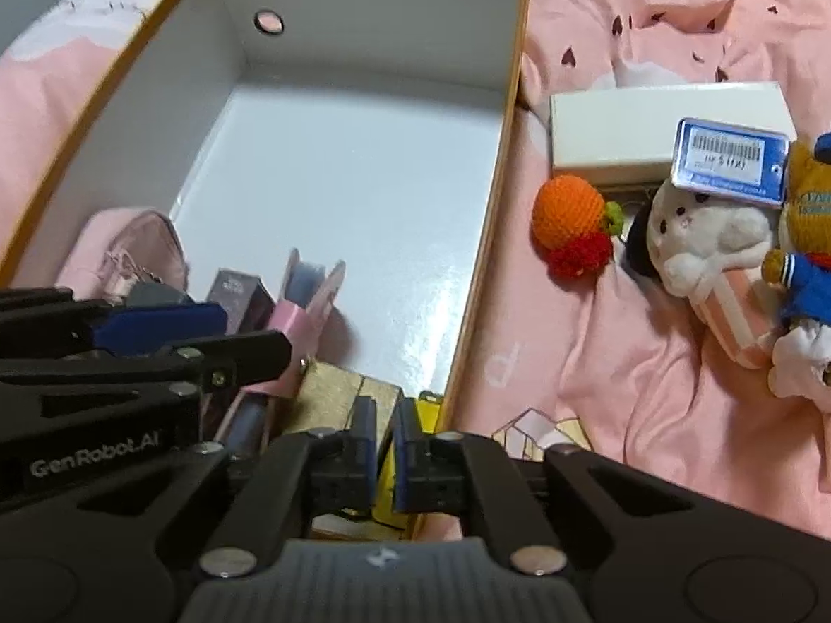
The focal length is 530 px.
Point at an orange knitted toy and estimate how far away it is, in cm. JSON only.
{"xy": [571, 220], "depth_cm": 26.5}
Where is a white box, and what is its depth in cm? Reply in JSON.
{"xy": [614, 138], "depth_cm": 28.1}
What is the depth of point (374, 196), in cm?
33.3
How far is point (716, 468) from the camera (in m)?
0.217
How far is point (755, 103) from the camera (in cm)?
24.7
